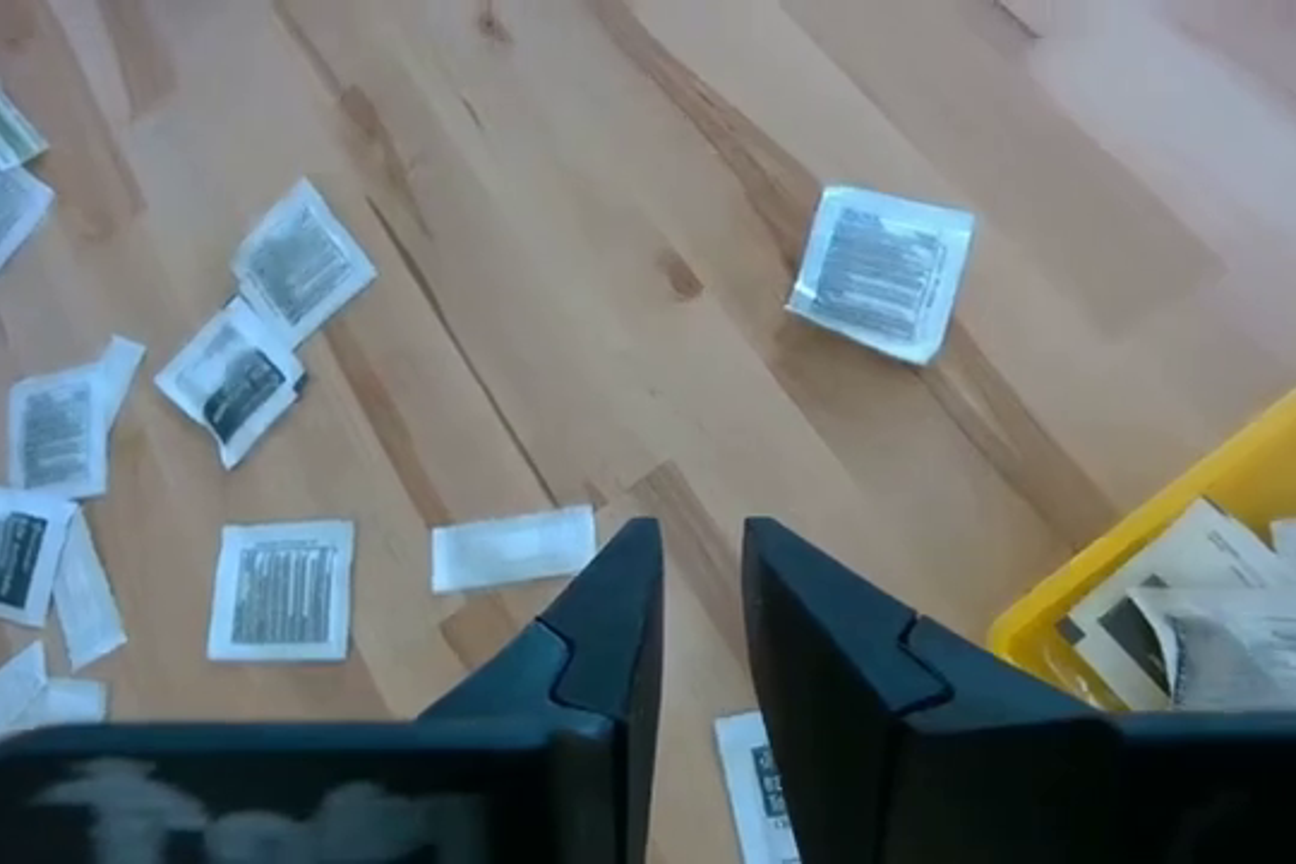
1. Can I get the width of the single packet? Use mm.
52 mm
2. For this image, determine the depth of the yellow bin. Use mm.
210 mm
